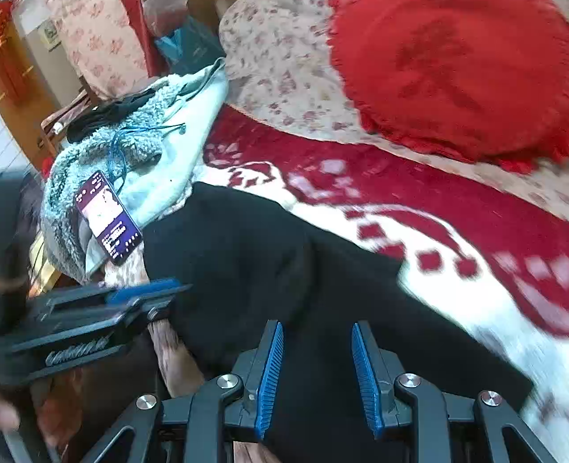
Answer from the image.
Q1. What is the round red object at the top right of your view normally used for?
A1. It is a cushion, used for resting or leaning on comfortably.

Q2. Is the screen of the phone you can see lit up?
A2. Yes, it's lit

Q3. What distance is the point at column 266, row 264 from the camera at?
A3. 22 cm

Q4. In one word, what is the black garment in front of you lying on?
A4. Blanket

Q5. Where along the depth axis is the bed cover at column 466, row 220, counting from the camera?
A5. 20 cm

